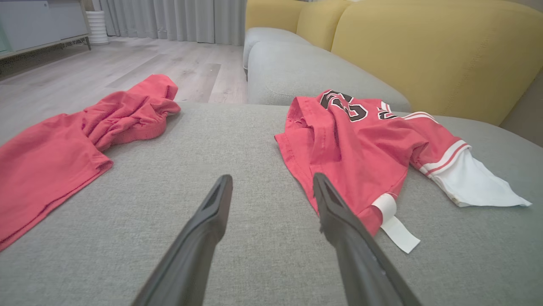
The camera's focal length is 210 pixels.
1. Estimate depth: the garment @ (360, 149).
27.7cm
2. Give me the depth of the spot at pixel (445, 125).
46.2cm
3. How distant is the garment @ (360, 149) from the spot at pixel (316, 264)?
16.4cm
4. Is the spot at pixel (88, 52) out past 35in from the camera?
yes
